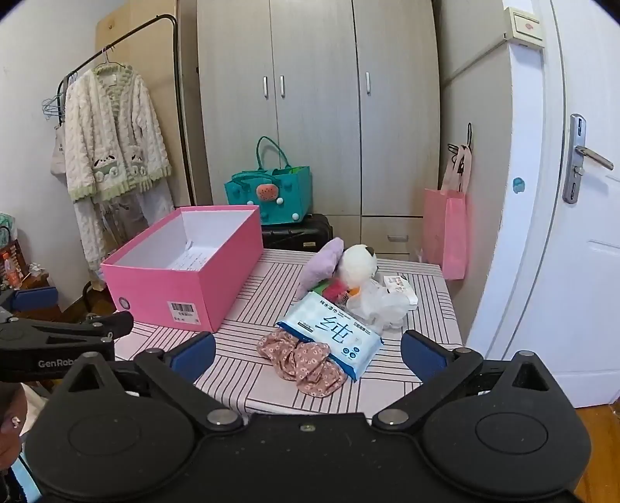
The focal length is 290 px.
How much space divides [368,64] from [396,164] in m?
0.46

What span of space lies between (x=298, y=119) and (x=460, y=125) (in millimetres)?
661

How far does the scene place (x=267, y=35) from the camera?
36.44 inches

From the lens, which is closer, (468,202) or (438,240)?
(468,202)

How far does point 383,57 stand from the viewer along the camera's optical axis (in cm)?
92.9

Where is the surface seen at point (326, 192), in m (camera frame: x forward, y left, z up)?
(1.254, -0.088, 0.335)

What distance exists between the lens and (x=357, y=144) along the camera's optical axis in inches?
44.67

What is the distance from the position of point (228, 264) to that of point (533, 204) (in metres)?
0.69

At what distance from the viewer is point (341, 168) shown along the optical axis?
3.918ft

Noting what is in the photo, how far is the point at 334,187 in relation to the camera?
4.069 feet

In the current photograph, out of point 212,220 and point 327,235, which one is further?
point 327,235

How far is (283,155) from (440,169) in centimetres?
70.5

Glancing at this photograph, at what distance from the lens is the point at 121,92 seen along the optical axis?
95.0 centimetres

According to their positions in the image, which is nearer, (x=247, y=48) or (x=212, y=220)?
(x=212, y=220)

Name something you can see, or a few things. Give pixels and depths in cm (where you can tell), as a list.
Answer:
- pink box (186, 286): 37.2 cm
- crinkled white mesh sponge (384, 306)
- crumpled floral scrunchie (302, 360): 32.2 cm
- purple plush (322, 267): 43.1 cm
- glossy wipes pack (333, 329): 36.0 cm
- white plush (359, 263): 47.3 cm

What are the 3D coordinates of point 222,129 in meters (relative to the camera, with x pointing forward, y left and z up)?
(1.157, 0.380, 0.623)

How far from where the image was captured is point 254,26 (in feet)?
2.97

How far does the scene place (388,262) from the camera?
59.6 centimetres
